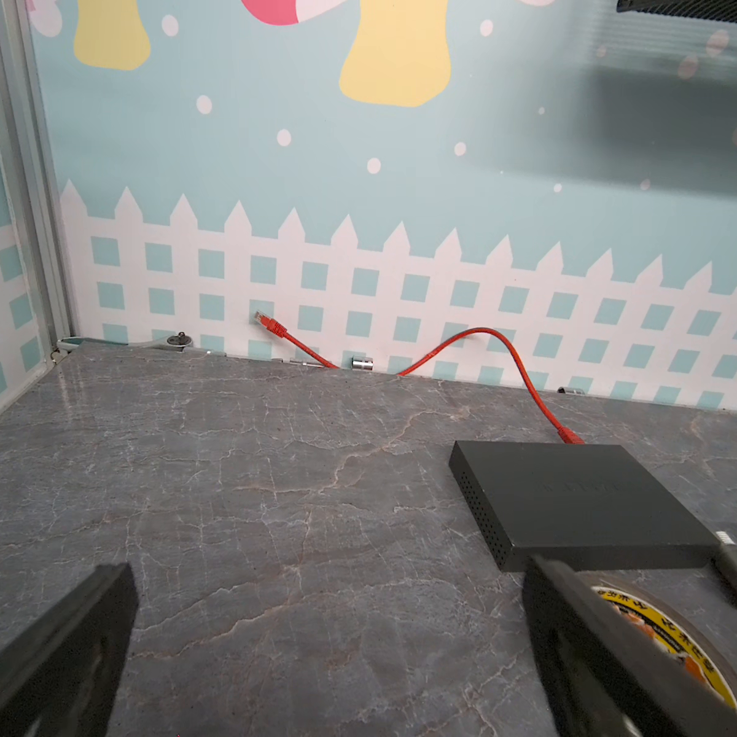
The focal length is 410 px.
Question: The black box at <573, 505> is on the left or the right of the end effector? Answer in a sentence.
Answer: In this image, the black box at <573, 505> sits on the gripper's right.

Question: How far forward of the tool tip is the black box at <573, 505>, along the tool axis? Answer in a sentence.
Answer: The forward offset of the black box at <573, 505> from the gripper's fingertips along the gripper's pointing direction is 16.1 cm.

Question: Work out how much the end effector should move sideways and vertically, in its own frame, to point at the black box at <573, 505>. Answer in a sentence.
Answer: The sideways and vertical offset from the gripper's axis to the black box at <573, 505> is 18.4 cm right and 13.8 cm down.

